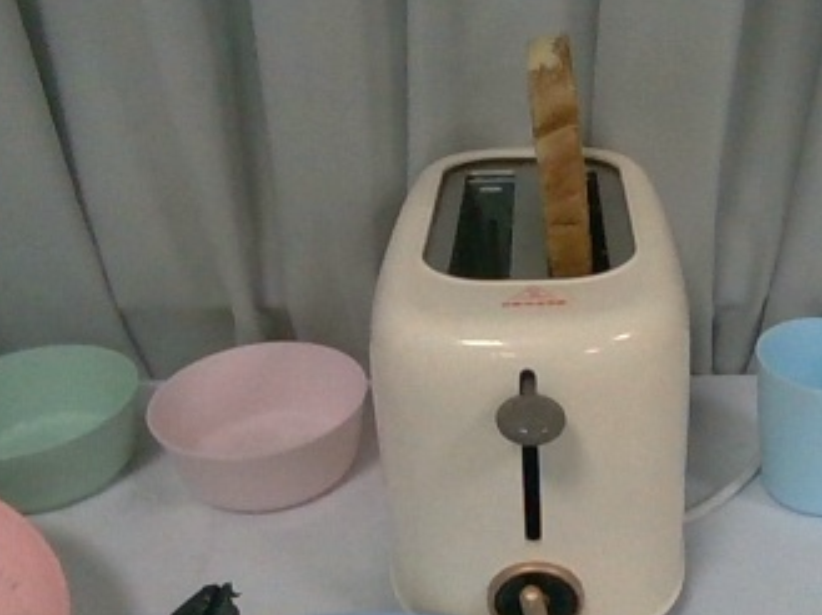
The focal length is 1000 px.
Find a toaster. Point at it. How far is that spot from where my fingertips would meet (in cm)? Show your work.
Where the fingertips would meet: at (601, 590), depth ≈ 10.0 cm
Toaster: at (530, 393), depth ≈ 35.6 cm
Ahead = object depth - fingertip depth = 35.6 - 10.0 = 25.6 cm
Right of the fingertips ≈ -0.5 cm
Down from the fingertips ≈ -1.3 cm
Straight-line distance = √(ahead² + right² + down²) = √(25.6² + (-0.5)² + (-1.3)²) = 25.6 cm
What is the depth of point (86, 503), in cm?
53.5
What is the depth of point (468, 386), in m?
0.36
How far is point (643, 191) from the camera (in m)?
0.48
